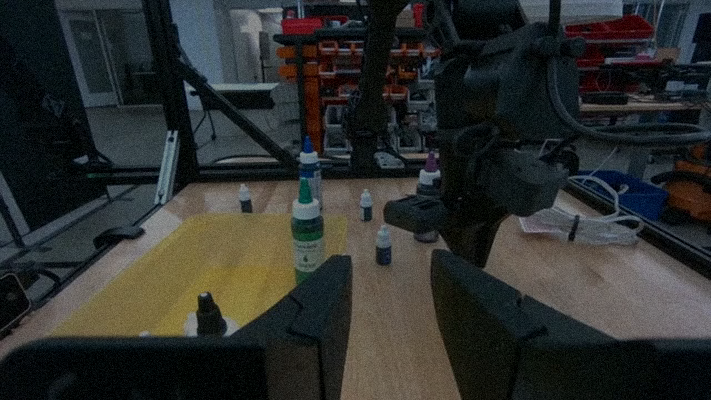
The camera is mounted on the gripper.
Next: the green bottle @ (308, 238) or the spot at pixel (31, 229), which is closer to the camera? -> The green bottle @ (308, 238)
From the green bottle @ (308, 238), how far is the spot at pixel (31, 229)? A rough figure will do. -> 2920 millimetres
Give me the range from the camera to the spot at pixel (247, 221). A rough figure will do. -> 418 millimetres
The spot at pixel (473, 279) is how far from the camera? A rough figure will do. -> 82 millimetres
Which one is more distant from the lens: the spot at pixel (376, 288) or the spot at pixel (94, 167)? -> The spot at pixel (94, 167)
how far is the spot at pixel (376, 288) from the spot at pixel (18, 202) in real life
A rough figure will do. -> 2903 millimetres
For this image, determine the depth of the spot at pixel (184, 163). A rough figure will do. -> 711 millimetres
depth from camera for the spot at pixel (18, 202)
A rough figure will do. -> 2282 millimetres
